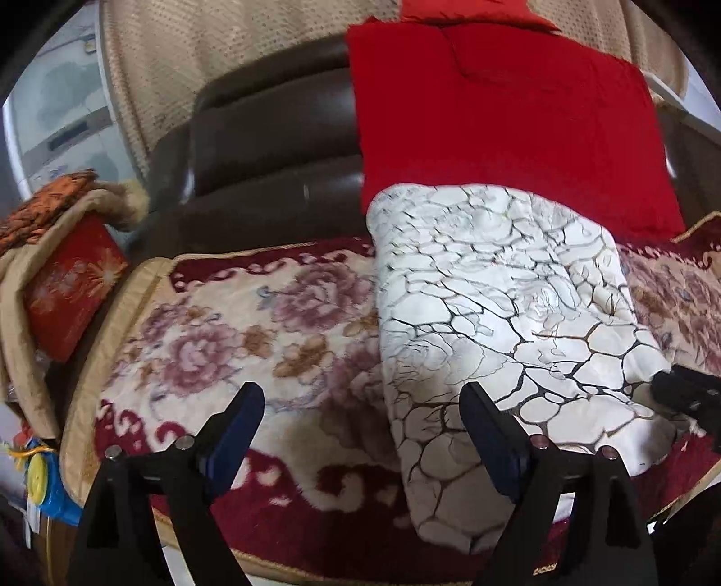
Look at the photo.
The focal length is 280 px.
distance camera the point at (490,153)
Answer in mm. 409 millimeters
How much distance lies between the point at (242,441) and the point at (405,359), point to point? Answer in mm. 106 millimeters
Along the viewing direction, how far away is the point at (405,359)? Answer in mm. 163 millimeters
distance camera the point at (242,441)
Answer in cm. 8.5 centimeters
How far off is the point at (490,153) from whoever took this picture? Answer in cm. 40.9 centimeters
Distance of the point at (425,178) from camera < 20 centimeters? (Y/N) N
